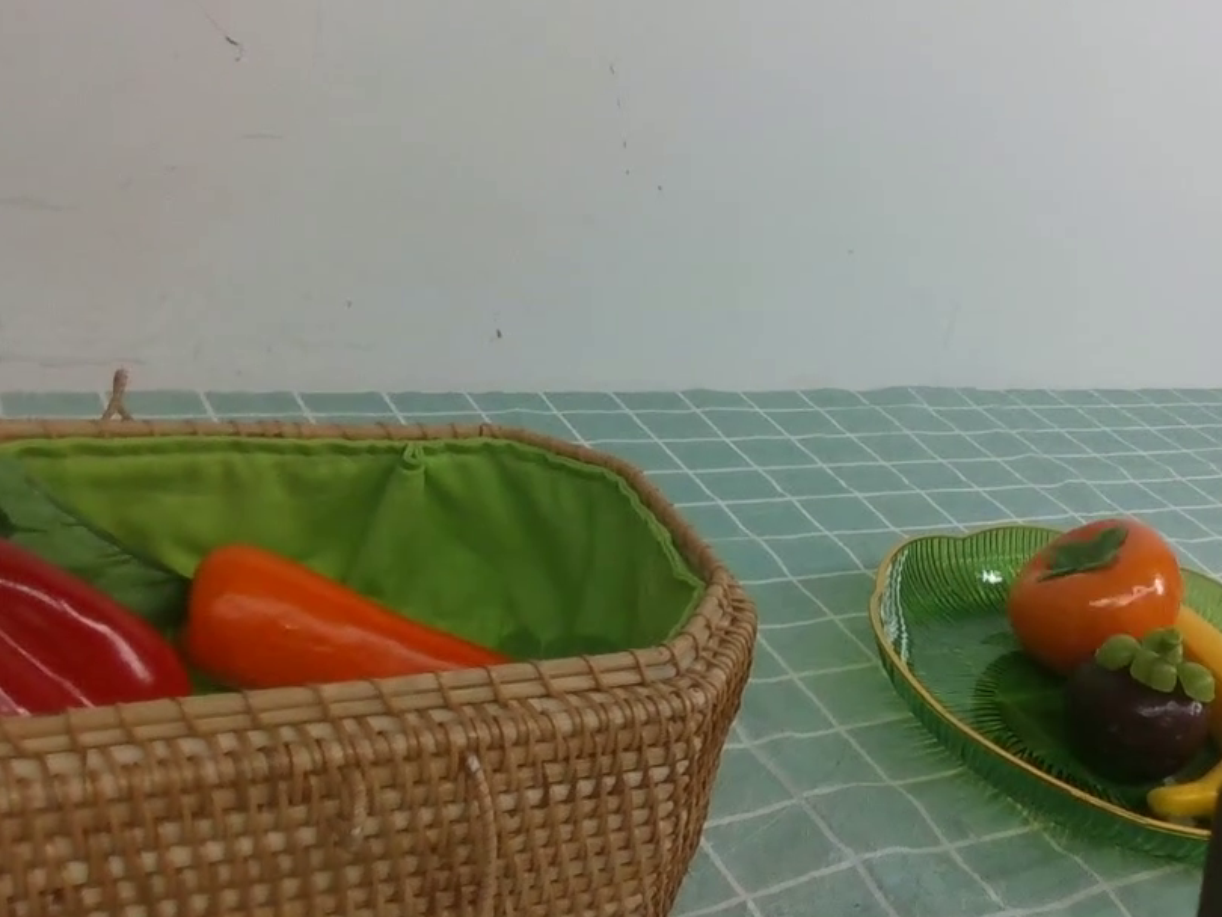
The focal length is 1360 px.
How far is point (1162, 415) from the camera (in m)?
1.177
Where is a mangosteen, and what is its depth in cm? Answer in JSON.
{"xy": [1135, 691], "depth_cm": 59.8}
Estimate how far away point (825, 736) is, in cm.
61.2
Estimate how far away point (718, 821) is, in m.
0.542
